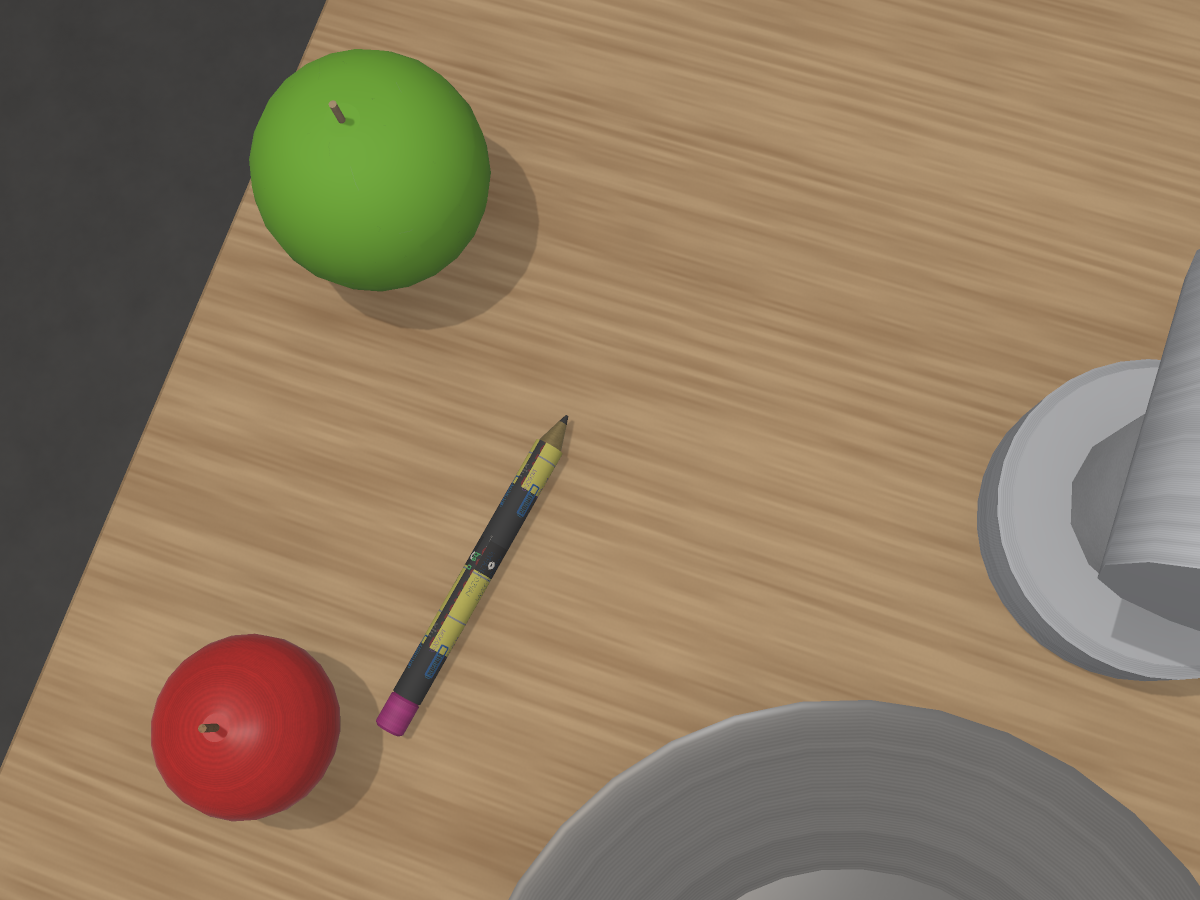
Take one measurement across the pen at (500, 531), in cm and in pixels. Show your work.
True size ≈ 12.6 cm
Edge pixels: (387, 731), (567, 415)
Apparent size = √((567 − 387)² + (731 − 415)²) = 364 px
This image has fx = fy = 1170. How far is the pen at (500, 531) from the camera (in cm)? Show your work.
Depth = focal length × true size ÷ apparent size = 1170 × 12.6 ÷ 364 = 40.5 cm
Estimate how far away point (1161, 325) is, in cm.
42.0
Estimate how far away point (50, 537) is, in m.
1.380
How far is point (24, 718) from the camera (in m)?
0.417
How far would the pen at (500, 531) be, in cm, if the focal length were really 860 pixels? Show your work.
Depth = focal length × true size ÷ apparent size = 860 × 12.6 ÷ 364 = 29.8 cm
